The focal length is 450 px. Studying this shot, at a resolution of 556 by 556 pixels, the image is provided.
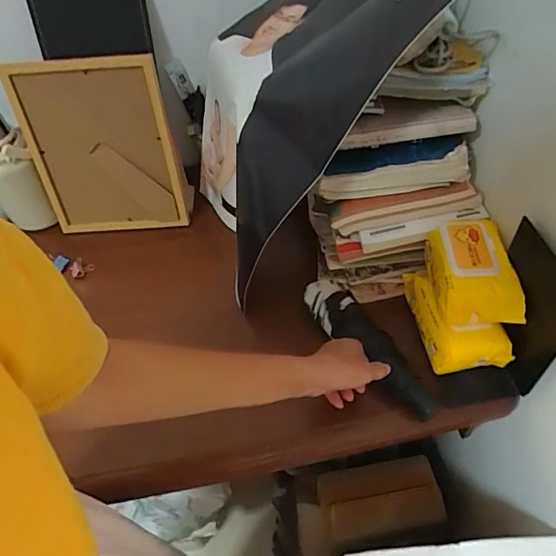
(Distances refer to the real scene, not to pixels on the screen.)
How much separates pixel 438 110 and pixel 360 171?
0.434 ft

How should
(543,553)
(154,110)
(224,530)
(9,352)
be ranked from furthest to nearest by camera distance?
(224,530) > (154,110) > (543,553) > (9,352)

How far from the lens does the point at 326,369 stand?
1.607ft

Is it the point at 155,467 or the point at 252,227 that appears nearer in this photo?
the point at 155,467

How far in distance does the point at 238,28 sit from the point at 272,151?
0.684 ft

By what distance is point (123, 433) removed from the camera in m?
0.59

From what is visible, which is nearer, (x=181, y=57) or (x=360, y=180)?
(x=360, y=180)

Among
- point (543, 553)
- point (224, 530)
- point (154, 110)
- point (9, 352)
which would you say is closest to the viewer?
point (9, 352)

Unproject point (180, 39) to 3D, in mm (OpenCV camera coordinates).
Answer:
(-169, -419, 824)

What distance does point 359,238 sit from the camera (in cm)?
66.9

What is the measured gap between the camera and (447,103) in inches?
23.80

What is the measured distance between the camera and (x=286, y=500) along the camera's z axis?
110.1cm

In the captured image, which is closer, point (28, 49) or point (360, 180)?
point (360, 180)

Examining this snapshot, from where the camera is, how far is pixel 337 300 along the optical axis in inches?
25.24

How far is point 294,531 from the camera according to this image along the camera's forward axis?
41.09 inches

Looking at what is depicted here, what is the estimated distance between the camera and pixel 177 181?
84.9 centimetres

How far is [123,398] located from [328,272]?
0.41 m

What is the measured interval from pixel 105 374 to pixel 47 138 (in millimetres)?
551

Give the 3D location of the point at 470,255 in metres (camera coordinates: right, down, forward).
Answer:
(0.248, -0.029, 0.564)

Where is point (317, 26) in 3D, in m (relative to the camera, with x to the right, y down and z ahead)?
(0.054, -0.328, 0.598)

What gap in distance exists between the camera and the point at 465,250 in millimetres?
566

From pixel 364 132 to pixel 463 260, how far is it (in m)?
0.22

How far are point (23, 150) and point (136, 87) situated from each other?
0.769 feet
